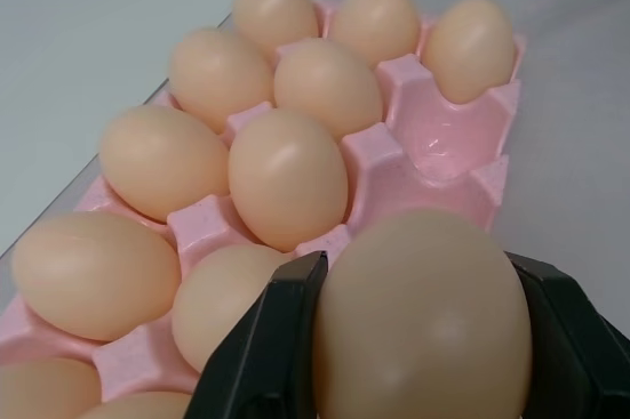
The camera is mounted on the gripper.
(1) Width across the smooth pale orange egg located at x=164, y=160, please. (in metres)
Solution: 0.034 metres
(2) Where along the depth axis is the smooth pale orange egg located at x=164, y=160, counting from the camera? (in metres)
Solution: 0.132 metres
